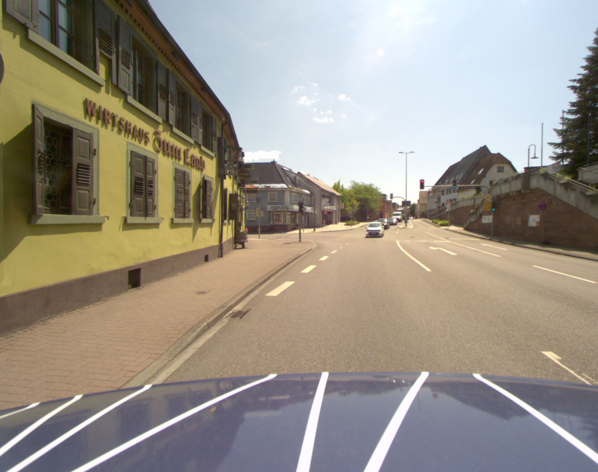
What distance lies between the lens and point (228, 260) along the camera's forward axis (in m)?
12.5

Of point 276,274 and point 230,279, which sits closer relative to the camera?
point 230,279

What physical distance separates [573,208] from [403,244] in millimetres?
10191

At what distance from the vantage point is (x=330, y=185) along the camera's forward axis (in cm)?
6427

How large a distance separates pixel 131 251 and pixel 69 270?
1.59 meters

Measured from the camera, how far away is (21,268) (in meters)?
4.28

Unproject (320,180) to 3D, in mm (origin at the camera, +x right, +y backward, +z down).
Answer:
(4815, -61950, -11792)

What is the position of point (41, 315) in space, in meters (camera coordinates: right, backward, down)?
(-3.55, -4.52, 1.10)

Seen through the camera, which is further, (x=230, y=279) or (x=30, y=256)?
(x=230, y=279)

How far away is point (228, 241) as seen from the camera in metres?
15.5

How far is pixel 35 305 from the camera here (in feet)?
14.4

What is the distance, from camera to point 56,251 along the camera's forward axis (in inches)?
188

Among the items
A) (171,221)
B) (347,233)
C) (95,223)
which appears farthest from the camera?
(347,233)

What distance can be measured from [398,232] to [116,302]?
3347 cm

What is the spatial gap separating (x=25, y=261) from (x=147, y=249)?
2.88 meters

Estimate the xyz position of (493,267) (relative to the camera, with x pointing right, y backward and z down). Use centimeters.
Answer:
(698, -998, 113)

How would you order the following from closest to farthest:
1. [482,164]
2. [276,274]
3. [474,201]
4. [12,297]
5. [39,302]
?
[12,297]
[39,302]
[276,274]
[474,201]
[482,164]

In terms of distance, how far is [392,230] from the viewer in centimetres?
3942

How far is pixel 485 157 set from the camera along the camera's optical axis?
61849 mm

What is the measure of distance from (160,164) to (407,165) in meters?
44.5

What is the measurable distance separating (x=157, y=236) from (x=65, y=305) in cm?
288

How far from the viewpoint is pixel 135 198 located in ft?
21.7
